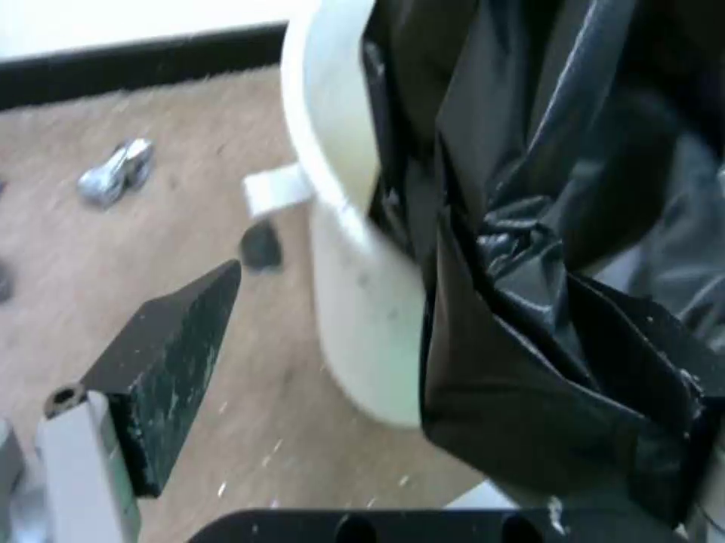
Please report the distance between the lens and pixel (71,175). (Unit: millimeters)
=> 480
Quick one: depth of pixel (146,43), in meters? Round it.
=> 0.51
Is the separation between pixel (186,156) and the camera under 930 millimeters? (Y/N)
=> Y
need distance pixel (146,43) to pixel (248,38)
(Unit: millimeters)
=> 140
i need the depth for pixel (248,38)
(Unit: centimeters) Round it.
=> 56
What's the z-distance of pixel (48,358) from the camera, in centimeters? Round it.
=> 40
